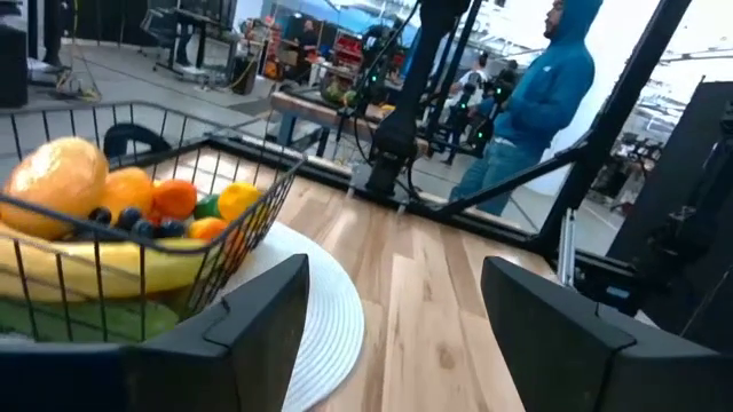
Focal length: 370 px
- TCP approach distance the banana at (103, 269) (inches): 4.4
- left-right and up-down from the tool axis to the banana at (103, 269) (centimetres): 18.0 to the left, 6.1 down
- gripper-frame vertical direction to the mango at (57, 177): down
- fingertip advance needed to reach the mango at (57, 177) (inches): 7.2
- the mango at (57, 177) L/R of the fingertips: left
